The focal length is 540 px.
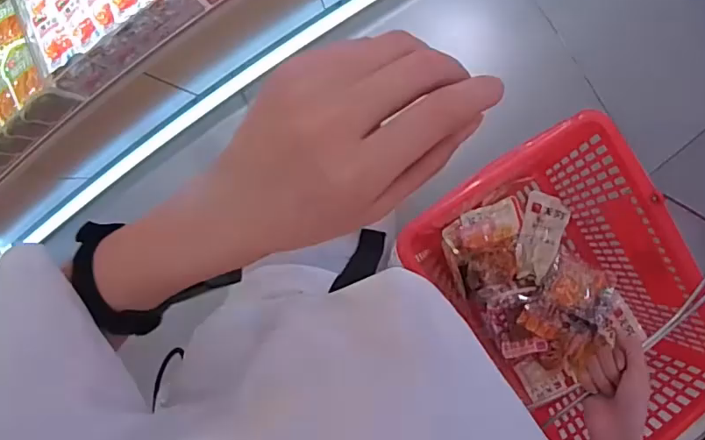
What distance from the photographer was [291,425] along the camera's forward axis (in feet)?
0.73

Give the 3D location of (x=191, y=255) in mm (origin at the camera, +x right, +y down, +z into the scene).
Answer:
(-79, 19, 260)

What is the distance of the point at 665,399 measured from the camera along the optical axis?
0.70m

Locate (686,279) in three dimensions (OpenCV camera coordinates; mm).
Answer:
(451, 98, 639)

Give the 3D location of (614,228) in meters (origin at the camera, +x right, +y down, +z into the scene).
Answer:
(0.396, 0.023, 0.757)

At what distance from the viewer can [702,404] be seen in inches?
25.31

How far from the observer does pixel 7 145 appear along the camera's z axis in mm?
808

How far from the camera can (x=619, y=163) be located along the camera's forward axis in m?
0.65

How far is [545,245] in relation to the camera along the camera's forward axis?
0.88m

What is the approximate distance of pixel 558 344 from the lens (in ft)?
2.84

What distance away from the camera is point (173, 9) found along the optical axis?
2.498ft

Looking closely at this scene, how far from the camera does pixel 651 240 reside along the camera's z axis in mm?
665
